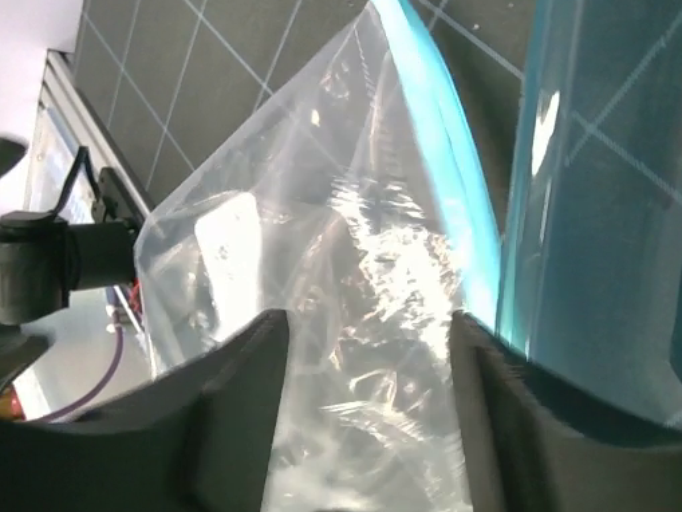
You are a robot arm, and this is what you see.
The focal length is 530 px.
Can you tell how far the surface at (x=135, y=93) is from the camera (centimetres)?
52.0 cm from the camera.

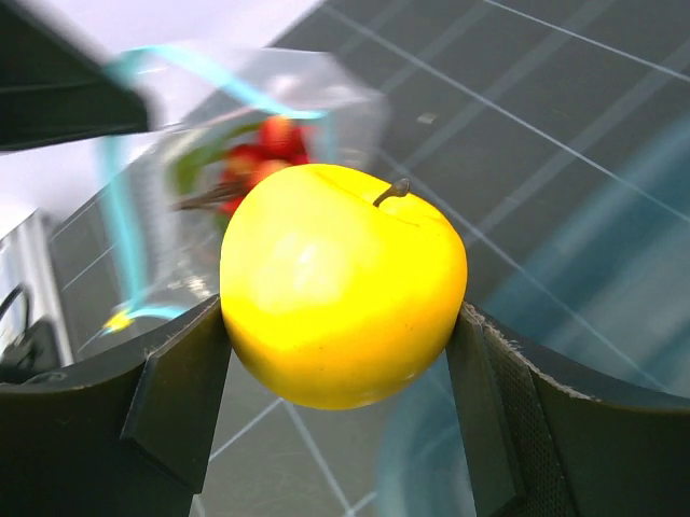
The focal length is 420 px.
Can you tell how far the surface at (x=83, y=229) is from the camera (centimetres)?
57.3 cm from the camera.

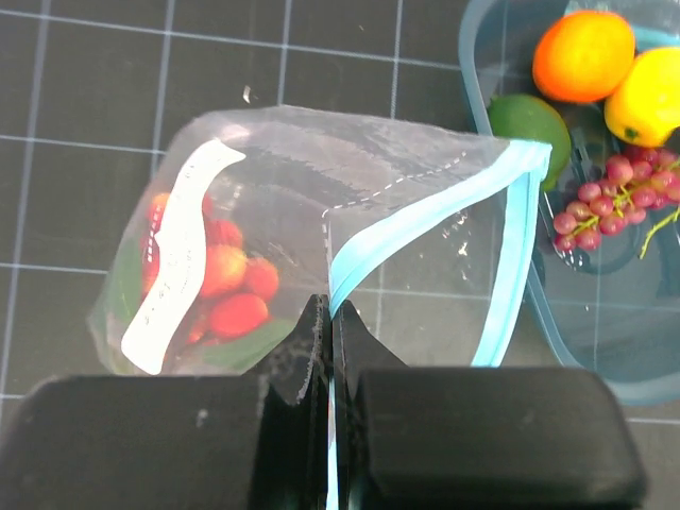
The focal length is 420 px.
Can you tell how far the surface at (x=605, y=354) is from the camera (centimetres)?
39.7 cm from the camera.

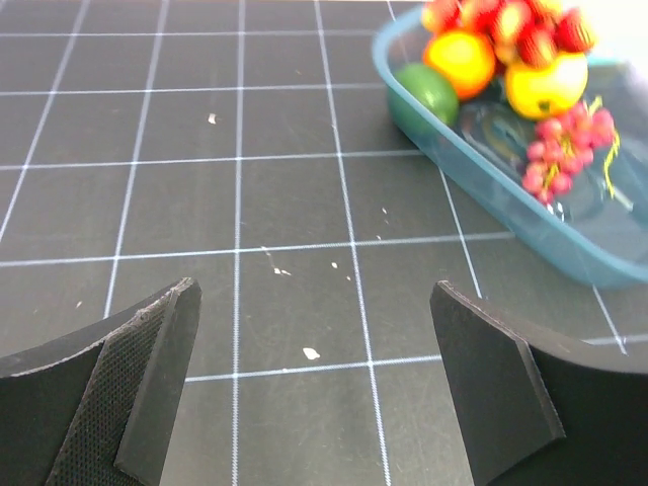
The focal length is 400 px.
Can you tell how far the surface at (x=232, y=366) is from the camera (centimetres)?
30.3 cm from the camera.

